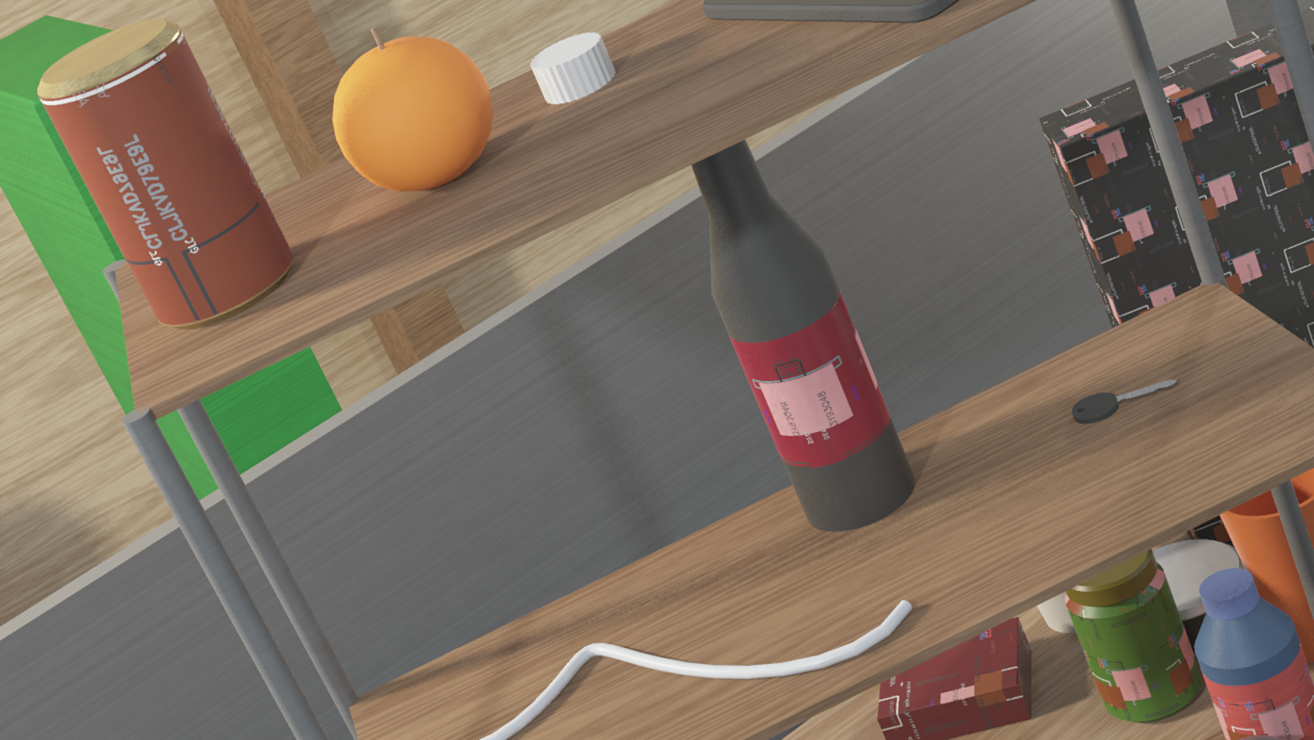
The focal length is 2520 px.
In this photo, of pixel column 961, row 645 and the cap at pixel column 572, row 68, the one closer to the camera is the cap at pixel column 572, row 68.
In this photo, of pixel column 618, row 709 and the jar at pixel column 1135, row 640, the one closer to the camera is pixel column 618, row 709.
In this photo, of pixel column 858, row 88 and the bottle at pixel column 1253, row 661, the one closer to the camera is the bottle at pixel column 1253, row 661.
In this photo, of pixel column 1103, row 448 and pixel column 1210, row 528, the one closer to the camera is pixel column 1103, row 448.
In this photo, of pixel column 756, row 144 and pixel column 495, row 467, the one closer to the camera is pixel column 495, row 467.
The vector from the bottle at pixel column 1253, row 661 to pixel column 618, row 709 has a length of 0.4 m.
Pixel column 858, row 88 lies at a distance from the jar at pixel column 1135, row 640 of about 0.6 m.
